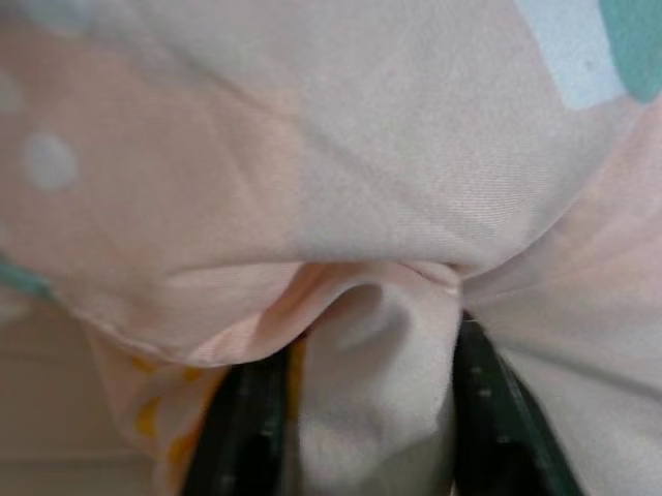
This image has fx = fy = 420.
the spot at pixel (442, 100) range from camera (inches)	2.5
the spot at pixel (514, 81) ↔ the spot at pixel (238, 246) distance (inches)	2.0
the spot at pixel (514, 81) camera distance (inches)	2.6
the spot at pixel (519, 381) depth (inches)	2.9
